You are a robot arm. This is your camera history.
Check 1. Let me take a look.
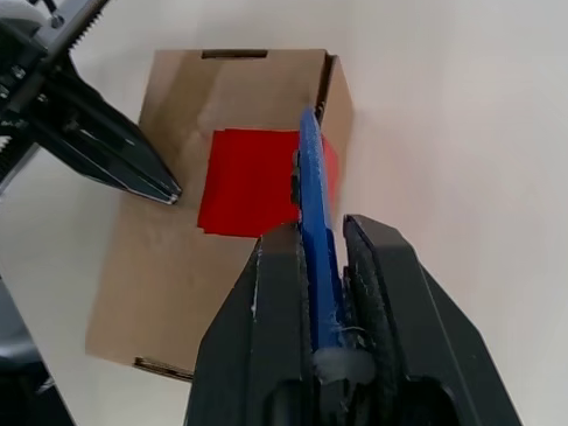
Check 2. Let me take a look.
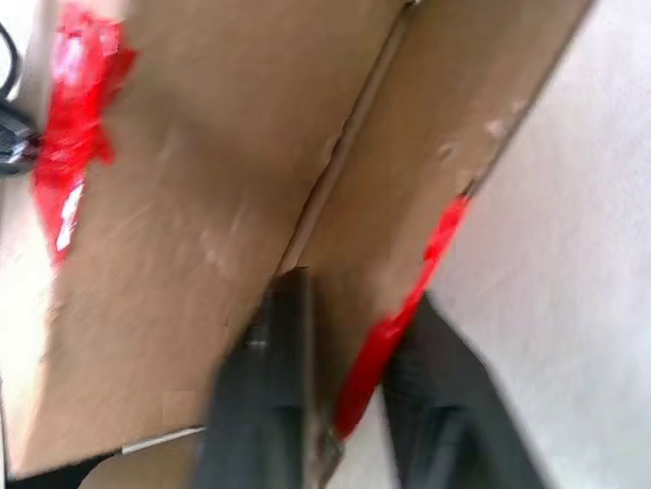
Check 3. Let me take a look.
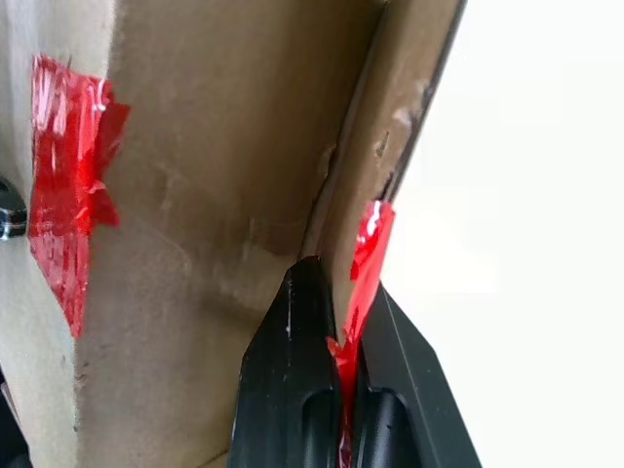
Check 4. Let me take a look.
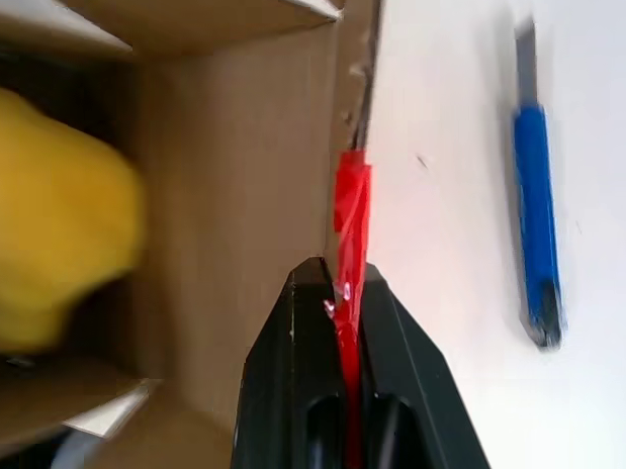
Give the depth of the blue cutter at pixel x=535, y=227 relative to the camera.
about 18 centimeters
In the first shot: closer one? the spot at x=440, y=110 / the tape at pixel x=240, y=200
the tape at pixel x=240, y=200
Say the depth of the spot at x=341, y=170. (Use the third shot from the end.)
about 9 centimeters
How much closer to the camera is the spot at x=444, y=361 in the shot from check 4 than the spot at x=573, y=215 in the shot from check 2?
3 centimeters
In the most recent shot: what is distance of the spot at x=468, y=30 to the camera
about 18 centimeters
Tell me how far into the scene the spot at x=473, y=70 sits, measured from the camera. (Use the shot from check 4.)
about 18 centimeters
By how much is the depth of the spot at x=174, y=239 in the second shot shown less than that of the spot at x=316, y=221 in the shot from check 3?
3 centimeters
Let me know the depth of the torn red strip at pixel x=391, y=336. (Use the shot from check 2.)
about 6 centimeters
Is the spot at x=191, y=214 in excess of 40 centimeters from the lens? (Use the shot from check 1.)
nope
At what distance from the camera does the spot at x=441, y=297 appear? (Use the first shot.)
about 7 centimeters
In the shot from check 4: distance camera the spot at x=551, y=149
about 18 centimeters
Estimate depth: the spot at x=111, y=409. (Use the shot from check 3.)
about 9 centimeters
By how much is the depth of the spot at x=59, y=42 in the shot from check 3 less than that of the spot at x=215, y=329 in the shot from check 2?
2 centimeters
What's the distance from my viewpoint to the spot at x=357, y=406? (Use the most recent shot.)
about 6 centimeters
